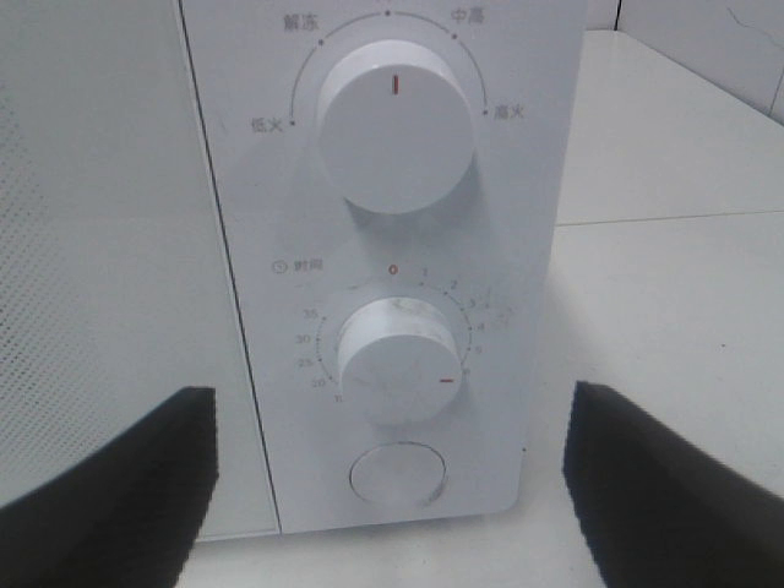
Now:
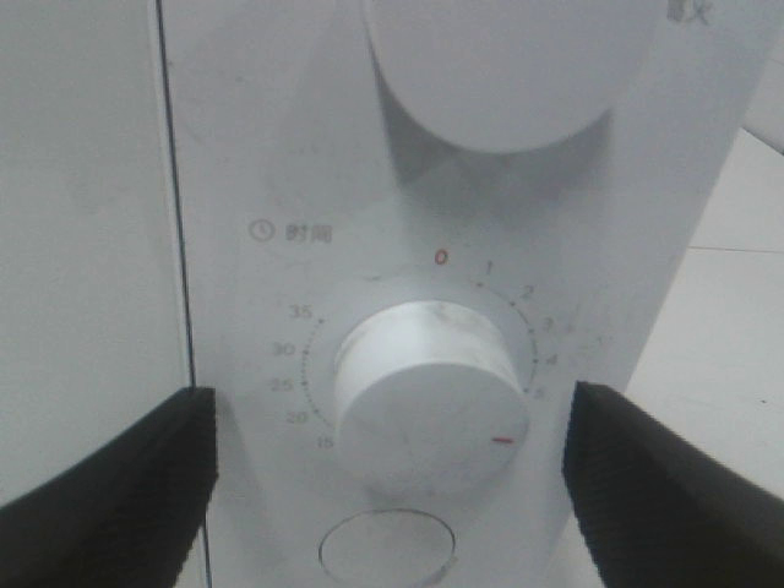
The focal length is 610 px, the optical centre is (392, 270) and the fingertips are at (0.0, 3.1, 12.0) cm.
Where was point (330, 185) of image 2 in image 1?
[316, 235]
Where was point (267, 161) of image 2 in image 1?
[278, 226]
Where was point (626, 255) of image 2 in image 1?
[512, 254]
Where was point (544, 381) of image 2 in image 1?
[479, 341]
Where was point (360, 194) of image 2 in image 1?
[336, 238]
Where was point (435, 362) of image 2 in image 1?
[390, 336]
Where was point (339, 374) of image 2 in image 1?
[339, 350]
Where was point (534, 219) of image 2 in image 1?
[447, 239]
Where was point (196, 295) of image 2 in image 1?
[245, 311]
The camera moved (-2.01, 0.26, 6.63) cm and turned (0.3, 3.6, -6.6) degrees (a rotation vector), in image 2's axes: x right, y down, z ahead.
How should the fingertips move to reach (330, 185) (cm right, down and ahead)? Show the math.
In image 1: (316, 235)
Lens distortion: small
Corrected for the turn = (316, 235) rotated by (-0.3, -3.6, 6.6) degrees = (281, 227)
Parallax in x = 281 - 330 = -49 px
Pixels from centre = 281 - 392 = -111 px
Depth = (focal length * move right - pixels from centre * move ahead) / parallax = (610 * (-2.01) - (-111) * 6.63) / (-49) = (-1226.1 - (-735.93)) / (-49) = -490.17 / (-49) = 10.0 cm
Right of the camera = (x - centre x) * depth / focal length = (330 - 392) * 10.0 / 610 = -1.0 cm
Down from the camera = (y - centre y) * depth / focal length = (185 - 270) * 10.0 / 610 = -1.4 cm
From the fingertips = (right, down, depth) - fingertips = (-1.0, -1.4, 10.0) - (0.0, 3.1, 12.0) = (-1.0, -4.5, -2.0) cm
Would closing now pinch that exact spot? no
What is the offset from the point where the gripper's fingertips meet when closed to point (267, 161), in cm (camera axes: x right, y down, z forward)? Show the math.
In image 1: (278, 226)
Lens distortion: small
Corrected for the turn = (278, 226) rotated by (-0.3, -3.6, 6.6) degrees = (244, 213)
Parallax in y = 213 - 161 = 52 px
Pixels from centre = 213 - 270 = -57 px
Depth = (focal length * move down - pixels from centre * move ahead) / parallax = (610 * 0.26 - (-57) * 6.63) / 52 = (158.6 - (-377.91)) / 52 = 536.51 / 52 = 10.3 cm
Right of the camera = (x - centre x) * depth / focal length = (267 - 392) * 10.3 / 610 = -2.1 cm
Down from the camera = (y - centre y) * depth / focal length = (161 - 270) * 10.3 / 610 = -1.8 cm
From the fingertips = (right, down, depth) - fingertips = (-2.1, -1.8, 10.3) - (0.0, 3.1, 12.0) = (-2.1, -4.9, -1.7) cm
Would closing now pinch that exact spot? no
